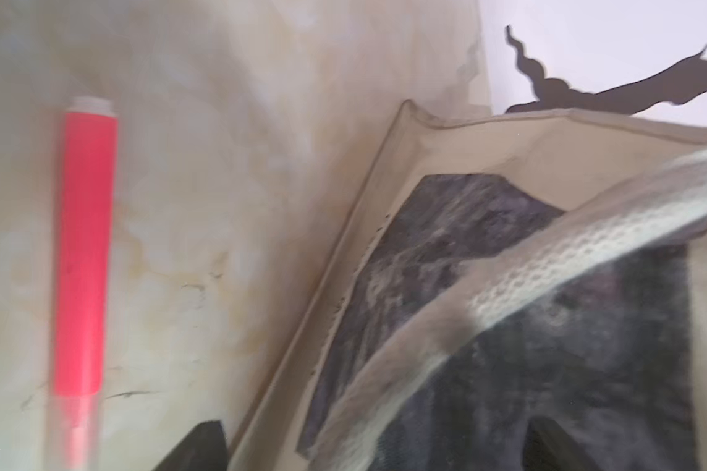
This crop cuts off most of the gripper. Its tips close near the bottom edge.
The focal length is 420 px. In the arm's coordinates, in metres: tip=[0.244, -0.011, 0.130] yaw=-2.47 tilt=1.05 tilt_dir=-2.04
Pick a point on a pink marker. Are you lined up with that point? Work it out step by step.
Pink marker: at (88, 151)
Going straight down, the gripper lands at: (105, 340)
Offset right in the picture: about -0.003 m
Offset up in the picture: about 0.066 m
Picture right, in the arm's axes = (cos(yaw), sin(yaw)) = (cos(-2.47), sin(-2.47)) = (-0.783, -0.622)
Picture up, in the arm's axes = (-sin(yaw), cos(yaw)) = (0.622, -0.783)
Move = offset right * picture right + offset up * picture up = -0.003 * (-0.783, -0.622) + 0.066 * (0.622, -0.783) = (0.043, -0.050) m
Target = tip + move = (0.244, -0.011) + (0.043, -0.050) = (0.287, -0.061) m
Length of the move = sqrt(0.043^2 + (-0.050)^2) = 0.066 m
Lined up (within 0.02 m)? 0.066 >= 0.02, so no
